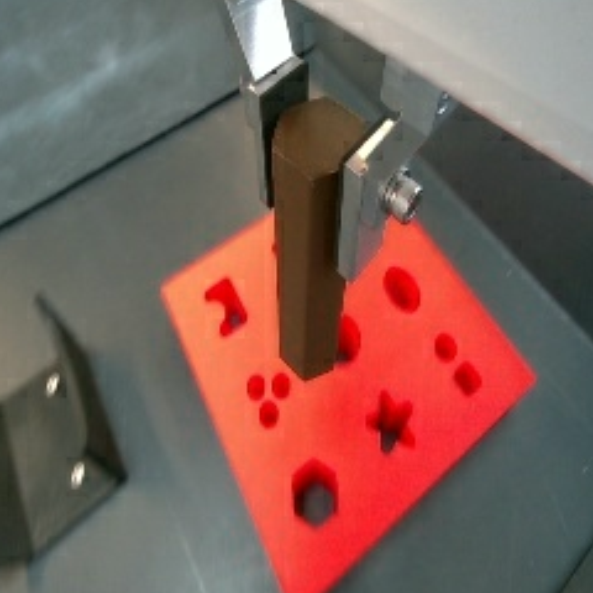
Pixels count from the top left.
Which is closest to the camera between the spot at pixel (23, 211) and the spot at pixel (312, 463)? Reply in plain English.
Going with the spot at pixel (312, 463).
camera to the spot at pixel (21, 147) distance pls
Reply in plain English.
I'd estimate 44.0 centimetres.
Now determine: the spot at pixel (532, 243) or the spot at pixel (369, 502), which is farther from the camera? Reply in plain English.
The spot at pixel (532, 243) is the more distant one.
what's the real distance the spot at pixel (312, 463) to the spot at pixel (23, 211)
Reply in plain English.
Straight line: 40.7 centimetres.
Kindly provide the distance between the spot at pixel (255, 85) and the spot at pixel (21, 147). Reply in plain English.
About 44.4 centimetres apart.
